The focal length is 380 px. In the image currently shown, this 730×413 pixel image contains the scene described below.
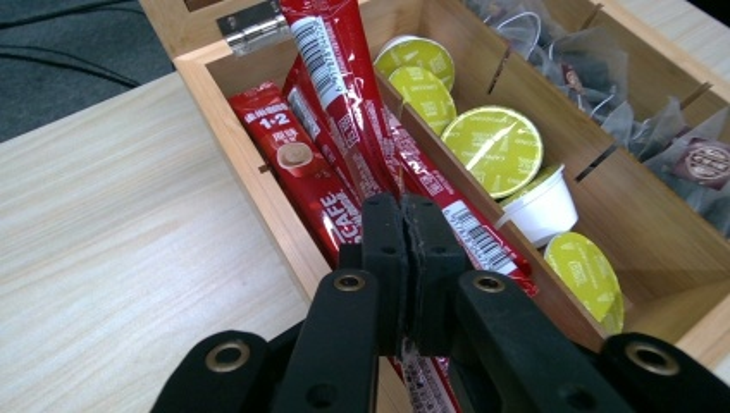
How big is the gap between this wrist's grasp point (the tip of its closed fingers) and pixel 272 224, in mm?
54

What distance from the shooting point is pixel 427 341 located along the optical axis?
83 mm

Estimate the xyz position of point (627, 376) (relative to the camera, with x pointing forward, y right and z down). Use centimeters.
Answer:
(5.5, 3.9, 2.5)

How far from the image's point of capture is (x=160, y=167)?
23.8 centimetres

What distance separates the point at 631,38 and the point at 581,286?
140 mm

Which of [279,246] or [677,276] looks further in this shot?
[677,276]

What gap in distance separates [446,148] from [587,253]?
0.284 feet

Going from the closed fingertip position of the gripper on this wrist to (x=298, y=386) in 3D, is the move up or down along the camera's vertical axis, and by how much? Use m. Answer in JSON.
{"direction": "down", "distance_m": 0.017}

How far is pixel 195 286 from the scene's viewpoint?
0.675ft

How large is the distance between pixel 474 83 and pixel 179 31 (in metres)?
0.16

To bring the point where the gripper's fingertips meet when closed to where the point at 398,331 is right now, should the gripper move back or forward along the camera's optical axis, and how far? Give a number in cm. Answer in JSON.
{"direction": "back", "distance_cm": 2.9}

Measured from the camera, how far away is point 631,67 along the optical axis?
0.21 metres

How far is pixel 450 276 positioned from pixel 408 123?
0.11 m

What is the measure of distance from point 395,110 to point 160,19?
11.6 cm

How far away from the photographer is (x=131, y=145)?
0.804ft

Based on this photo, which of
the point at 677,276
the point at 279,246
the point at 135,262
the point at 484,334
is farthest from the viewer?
the point at 135,262

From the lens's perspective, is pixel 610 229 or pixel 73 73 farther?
pixel 73 73

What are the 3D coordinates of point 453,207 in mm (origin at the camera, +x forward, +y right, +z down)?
(150, 35, 0)

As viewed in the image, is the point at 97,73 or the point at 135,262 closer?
the point at 135,262

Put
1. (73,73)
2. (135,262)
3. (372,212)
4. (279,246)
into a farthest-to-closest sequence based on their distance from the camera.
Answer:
(73,73) > (135,262) > (279,246) > (372,212)

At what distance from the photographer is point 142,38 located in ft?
3.79

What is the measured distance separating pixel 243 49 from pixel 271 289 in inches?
5.01

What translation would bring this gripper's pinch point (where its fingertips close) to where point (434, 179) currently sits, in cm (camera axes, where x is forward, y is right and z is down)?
(4.3, 1.9, -1.9)

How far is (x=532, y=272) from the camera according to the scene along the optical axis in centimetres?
14.6

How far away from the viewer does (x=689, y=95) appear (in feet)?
0.62

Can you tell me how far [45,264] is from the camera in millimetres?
208

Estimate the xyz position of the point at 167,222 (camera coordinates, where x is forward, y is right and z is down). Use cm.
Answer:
(22.2, -11.8, 1.0)
